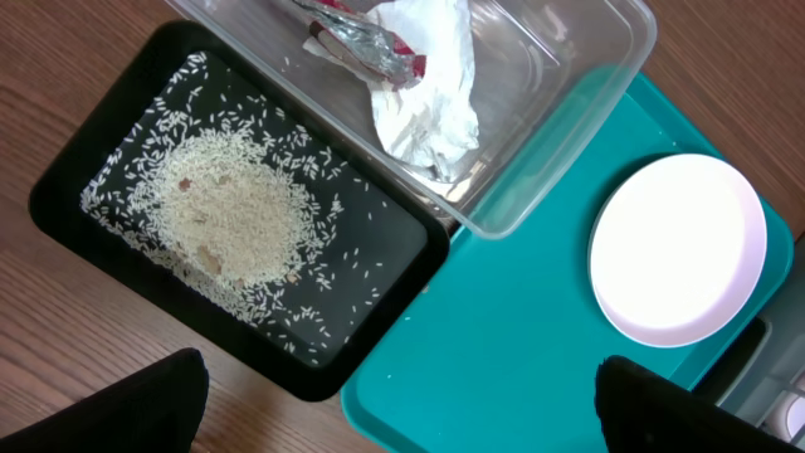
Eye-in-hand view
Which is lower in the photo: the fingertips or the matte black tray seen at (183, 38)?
the fingertips

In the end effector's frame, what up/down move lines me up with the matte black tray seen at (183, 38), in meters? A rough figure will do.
up: 0.07

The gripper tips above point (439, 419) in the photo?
yes

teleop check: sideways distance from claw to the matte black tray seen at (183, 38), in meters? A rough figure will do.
left: 0.17

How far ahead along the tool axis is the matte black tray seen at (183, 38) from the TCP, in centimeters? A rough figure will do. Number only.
28

